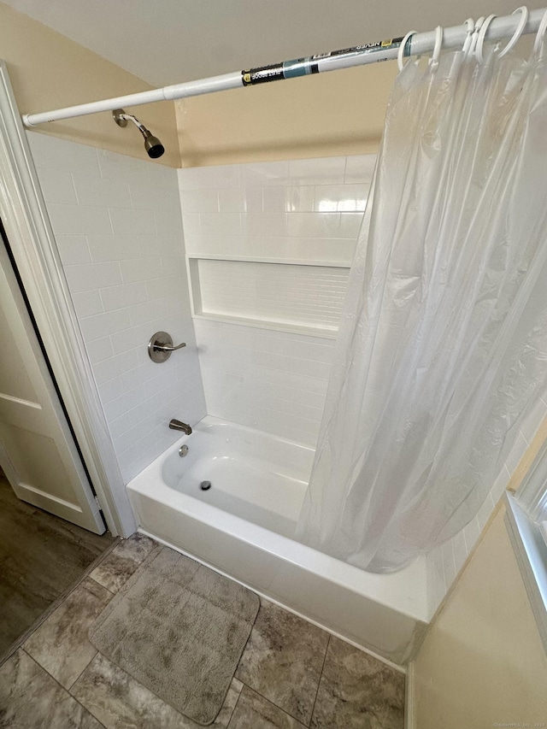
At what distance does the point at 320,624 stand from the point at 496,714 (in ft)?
2.73

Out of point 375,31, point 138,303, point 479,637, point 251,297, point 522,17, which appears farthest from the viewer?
point 251,297

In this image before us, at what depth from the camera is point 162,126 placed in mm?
1290

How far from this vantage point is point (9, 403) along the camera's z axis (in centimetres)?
130

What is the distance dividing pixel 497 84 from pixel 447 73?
0.10m

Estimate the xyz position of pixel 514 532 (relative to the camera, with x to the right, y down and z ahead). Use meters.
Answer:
(0.48, 0.33, 0.56)

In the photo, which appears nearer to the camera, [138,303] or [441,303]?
[441,303]

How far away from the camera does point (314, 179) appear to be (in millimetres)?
1173

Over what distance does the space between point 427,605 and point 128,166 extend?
195 centimetres

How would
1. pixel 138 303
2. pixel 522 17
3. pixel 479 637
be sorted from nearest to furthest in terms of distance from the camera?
1. pixel 522 17
2. pixel 479 637
3. pixel 138 303

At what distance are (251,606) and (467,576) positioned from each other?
3.05ft

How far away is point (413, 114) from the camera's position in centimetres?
65

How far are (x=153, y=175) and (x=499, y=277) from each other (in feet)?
4.52

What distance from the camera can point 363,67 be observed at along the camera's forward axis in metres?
1.07

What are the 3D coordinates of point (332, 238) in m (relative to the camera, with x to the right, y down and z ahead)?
(0.26, -0.55, 1.24)

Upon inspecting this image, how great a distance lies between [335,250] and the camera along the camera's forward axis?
1252 millimetres

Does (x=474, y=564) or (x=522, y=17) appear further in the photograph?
(x=474, y=564)

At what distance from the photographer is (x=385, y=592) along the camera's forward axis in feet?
3.14

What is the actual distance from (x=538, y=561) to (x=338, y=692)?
987mm

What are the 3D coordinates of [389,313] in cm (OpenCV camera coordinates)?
(32, -14, 77)

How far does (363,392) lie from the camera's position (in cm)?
88

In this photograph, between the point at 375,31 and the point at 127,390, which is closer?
the point at 375,31

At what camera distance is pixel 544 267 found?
60 cm
